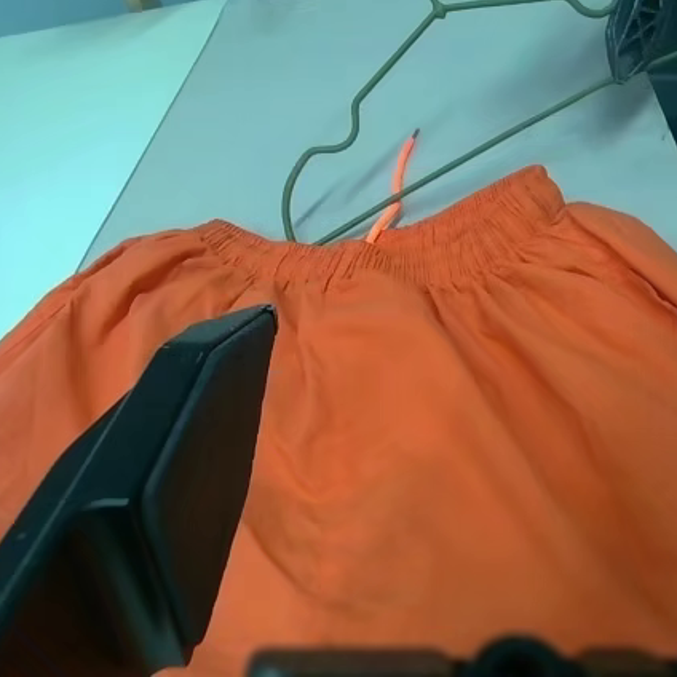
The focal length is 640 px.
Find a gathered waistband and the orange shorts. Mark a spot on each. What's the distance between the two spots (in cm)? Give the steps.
Gathered waistband: pixel (457, 245), depth: about 32.2 cm
Orange shorts: pixel (489, 454), depth: about 24.1 cm
Difference across the image: about 8.7 cm
Depth difference = 32.2 - 24.1 = 8.1 cm
Total distance = sqrt(difference across the image^2 + depth difference^2) = sqrt(8.7^2 + 8.1^2) = 11.9 cm
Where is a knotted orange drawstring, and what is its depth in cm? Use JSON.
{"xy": [388, 214], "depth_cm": 37.0}
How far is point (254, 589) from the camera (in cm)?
22.4
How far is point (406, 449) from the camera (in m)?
0.25
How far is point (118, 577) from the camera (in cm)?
6.3
